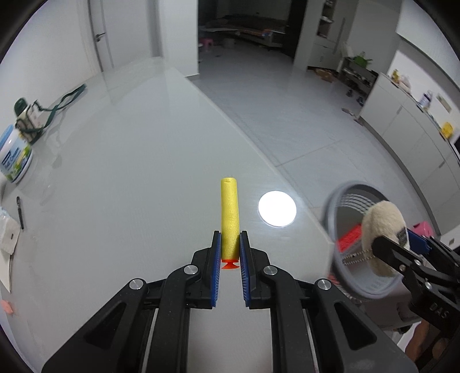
- If a second camera were placed far out along the first camera's view direction, facing back at it, which object would it see as closer, the lamp or the yellow foam dart?
- The lamp
- With a depth crop keeping only points farther than some threshold, which of the yellow foam dart or the lamp could be kept while the other is removed?
- The lamp
